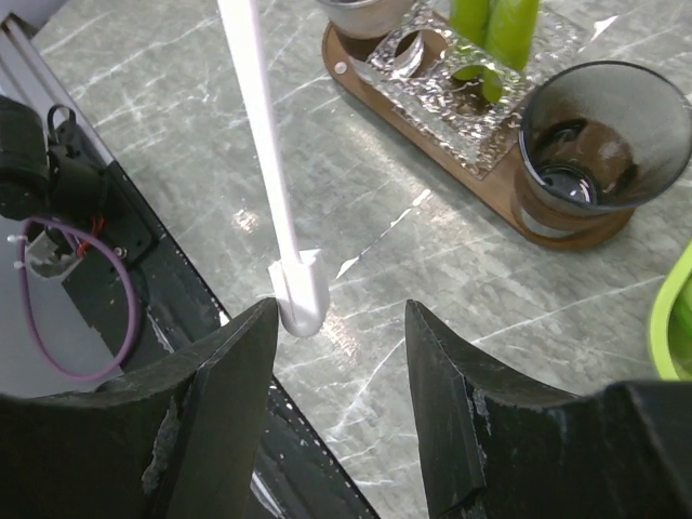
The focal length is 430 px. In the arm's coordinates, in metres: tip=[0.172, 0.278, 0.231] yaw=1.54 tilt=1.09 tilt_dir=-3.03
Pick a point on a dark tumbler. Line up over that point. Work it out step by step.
Dark tumbler: at (607, 130)
Spot straight below the gripper: (419, 328)
Gap right in the image ~ 0.131 m
Gap up in the image ~ 0.115 m
Image right, in the arm's axes = (cos(yaw), sin(yaw)) = (cos(1.54), sin(1.54)) = (0.031, 1.000)
Image up, in the arm's axes = (-sin(yaw), cos(yaw)) = (-1.000, 0.031)
Move = gap right * image right + gap up * image up = 0.131 * (0.031, 1.000) + 0.115 * (-1.000, 0.031) = (-0.111, 0.135) m
New position = tip + move = (0.172, 0.278) + (-0.111, 0.135) = (0.061, 0.413) m
Length of the move = sqrt((-0.111)**2 + 0.135**2) = 0.175 m
Lined up already (within 0.02 m)? 0.175 >= 0.02, so no
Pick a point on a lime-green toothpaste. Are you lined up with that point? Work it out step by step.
Lime-green toothpaste: at (513, 18)
Spot straight below the gripper: (419, 328)
Gap right in the image ~ 0.077 m
Gap up in the image ~ 0.170 m
Image right, in the arm's axes = (cos(yaw), sin(yaw)) = (cos(1.54), sin(1.54)) = (0.031, 1.000)
Image up, in the arm's axes = (-sin(yaw), cos(yaw)) = (-1.000, 0.031)
Move = gap right * image right + gap up * image up = 0.077 * (0.031, 1.000) + 0.170 * (-1.000, 0.031) = (-0.168, 0.082) m
New position = tip + move = (0.172, 0.278) + (-0.168, 0.082) = (0.004, 0.360) m
Length of the move = sqrt((-0.168)**2 + 0.082**2) = 0.187 m
Lined up (within 0.02 m)? 0.187 >= 0.02, so no
